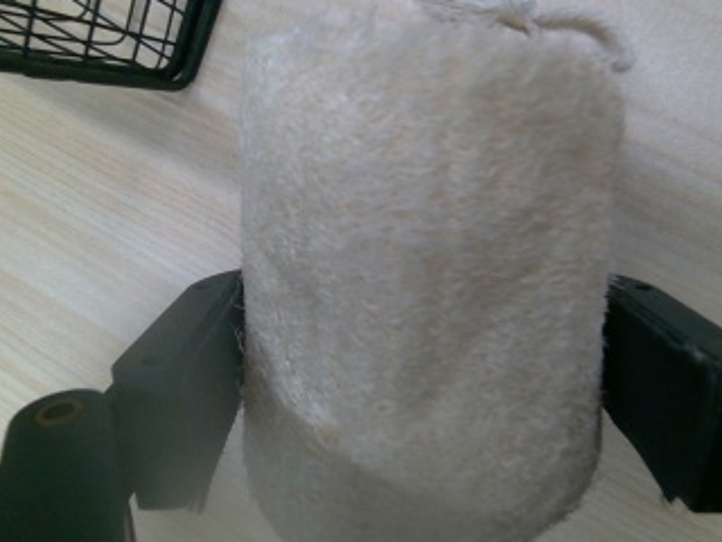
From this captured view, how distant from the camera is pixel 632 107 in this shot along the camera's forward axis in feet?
0.334

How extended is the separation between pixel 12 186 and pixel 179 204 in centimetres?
6.0

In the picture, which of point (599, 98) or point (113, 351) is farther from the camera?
point (113, 351)

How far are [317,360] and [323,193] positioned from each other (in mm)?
24

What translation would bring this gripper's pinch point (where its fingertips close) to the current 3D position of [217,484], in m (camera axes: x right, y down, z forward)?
(-0.059, 0.063, 0.052)

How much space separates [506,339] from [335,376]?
0.080ft

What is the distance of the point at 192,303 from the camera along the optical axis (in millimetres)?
86

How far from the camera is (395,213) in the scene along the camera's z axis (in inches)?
2.41

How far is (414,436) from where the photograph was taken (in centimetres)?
6.8

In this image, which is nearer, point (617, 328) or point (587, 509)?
point (617, 328)

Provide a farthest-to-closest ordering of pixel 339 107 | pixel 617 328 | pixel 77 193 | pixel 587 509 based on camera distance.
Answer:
pixel 77 193
pixel 587 509
pixel 617 328
pixel 339 107

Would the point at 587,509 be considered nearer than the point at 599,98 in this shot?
No

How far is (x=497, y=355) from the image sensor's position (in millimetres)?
67

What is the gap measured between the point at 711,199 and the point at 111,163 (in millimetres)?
152

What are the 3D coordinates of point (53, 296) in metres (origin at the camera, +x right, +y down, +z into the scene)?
(-0.101, 0.009, 0.162)

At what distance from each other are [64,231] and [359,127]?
131mm

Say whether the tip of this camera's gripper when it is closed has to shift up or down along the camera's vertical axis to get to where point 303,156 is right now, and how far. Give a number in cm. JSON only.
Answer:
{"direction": "up", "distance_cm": 2.3}

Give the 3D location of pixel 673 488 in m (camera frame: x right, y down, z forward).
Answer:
(0.047, 0.033, 0.072)

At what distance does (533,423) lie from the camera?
0.070m

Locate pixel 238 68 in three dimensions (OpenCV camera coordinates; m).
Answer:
(-0.031, -0.051, 0.124)

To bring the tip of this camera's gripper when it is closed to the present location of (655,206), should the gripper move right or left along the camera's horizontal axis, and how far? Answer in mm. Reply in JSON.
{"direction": "right", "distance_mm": 53}

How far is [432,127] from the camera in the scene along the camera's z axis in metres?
0.059

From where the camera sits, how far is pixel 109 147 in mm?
141

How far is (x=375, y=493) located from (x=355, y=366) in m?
0.019

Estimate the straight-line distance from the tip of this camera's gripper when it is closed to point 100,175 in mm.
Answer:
100

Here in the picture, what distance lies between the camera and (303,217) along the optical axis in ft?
0.215

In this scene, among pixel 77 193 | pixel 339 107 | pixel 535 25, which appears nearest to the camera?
pixel 339 107
